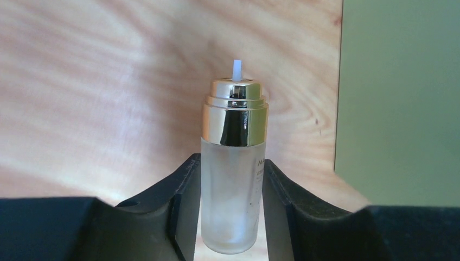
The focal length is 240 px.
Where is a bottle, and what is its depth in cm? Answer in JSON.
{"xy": [235, 106], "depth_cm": 11.4}
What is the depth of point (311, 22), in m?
0.149
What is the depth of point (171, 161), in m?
0.159
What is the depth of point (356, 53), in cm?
14.8
